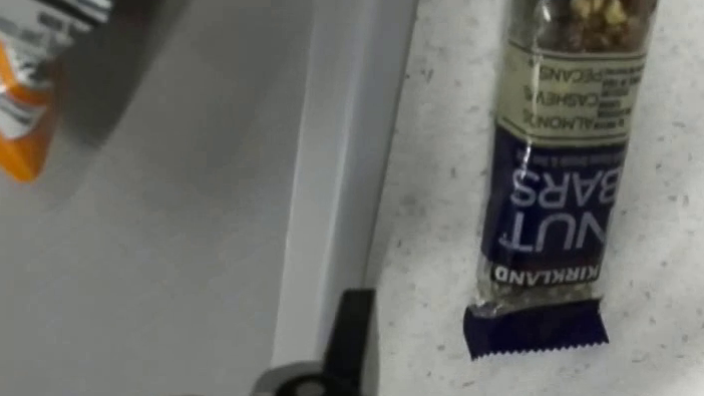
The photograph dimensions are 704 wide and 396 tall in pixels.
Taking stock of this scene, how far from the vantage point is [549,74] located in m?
0.170

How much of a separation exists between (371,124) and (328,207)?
0.027 meters

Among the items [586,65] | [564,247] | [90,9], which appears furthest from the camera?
[564,247]

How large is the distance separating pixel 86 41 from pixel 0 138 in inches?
1.32

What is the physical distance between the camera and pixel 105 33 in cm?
17.3

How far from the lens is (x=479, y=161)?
199mm

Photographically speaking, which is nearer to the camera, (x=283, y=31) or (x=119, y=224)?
(x=283, y=31)

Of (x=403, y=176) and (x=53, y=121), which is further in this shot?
(x=403, y=176)

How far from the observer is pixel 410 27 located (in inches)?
6.38

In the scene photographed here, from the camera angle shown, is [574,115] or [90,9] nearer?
[90,9]

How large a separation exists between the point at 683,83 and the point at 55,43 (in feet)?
0.496

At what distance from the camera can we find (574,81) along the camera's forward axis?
169 mm

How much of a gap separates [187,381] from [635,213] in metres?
0.145

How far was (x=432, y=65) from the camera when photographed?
184 mm

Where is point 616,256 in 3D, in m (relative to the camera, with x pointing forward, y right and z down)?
(0.219, 0.082, 0.018)

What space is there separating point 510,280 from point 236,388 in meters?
0.093

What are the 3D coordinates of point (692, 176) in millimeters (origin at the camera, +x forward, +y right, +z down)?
(206, 100, -6)

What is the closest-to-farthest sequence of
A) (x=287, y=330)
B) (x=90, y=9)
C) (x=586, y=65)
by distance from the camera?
(x=90, y=9) → (x=586, y=65) → (x=287, y=330)

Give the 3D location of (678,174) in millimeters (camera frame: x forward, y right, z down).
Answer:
(205, 95, -7)

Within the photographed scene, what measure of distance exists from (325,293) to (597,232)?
76 mm

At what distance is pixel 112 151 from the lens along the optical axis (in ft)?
0.615

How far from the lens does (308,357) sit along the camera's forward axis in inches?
8.45

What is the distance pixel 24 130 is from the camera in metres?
0.147
